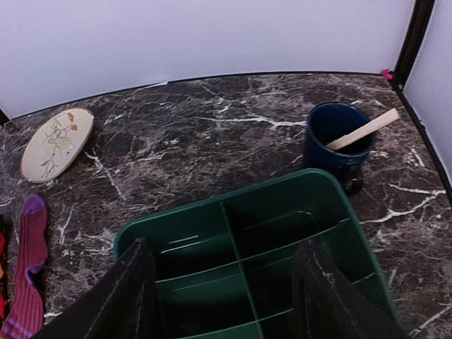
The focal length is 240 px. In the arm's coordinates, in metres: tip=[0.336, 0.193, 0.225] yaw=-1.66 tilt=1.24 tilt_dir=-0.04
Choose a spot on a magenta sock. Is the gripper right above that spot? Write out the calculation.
Magenta sock: at (30, 246)
Where the gripper would land: (243, 304)
Error right in the picture ≈ -0.356 m
Error up in the picture ≈ 0.052 m
Picture right, in the arm's axes = (cos(yaw), sin(yaw)) = (cos(-1.66), sin(-1.66)) = (-0.089, -0.996)
Picture up, in the arm's axes = (-sin(yaw), cos(yaw)) = (0.996, -0.089)
Move = error right × picture right + error up × picture up = -0.356 × (-0.089, -0.996) + 0.052 × (0.996, -0.089) = (0.083, 0.350) m
Goal = tip + move = (0.336, 0.193) + (0.083, 0.350) = (0.419, 0.543) m
Length of the move = √(0.083² + 0.350²) = 0.360 m
Lined up (within 0.02 m)? 0.360 ≥ 0.02, so no
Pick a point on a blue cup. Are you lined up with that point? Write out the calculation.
Blue cup: at (332, 120)
Where the gripper would land: (243, 304)
Error right in the picture ≈ 0.133 m
Error up in the picture ≈ 0.212 m
Picture right, in the arm's axes = (cos(yaw), sin(yaw)) = (cos(-1.66), sin(-1.66)) = (-0.089, -0.996)
Picture up, in the arm's axes = (-sin(yaw), cos(yaw)) = (0.996, -0.089)
Move = error right × picture right + error up × picture up = 0.133 × (-0.089, -0.996) + 0.212 × (0.996, -0.089) = (0.199, -0.151) m
Goal = tip + move = (0.336, 0.193) + (0.199, -0.151) = (0.535, 0.042) m
Length of the move = √(0.199² + (-0.151)²) = 0.250 m
Lined up (within 0.02 m)? 0.250 ≥ 0.02, so no
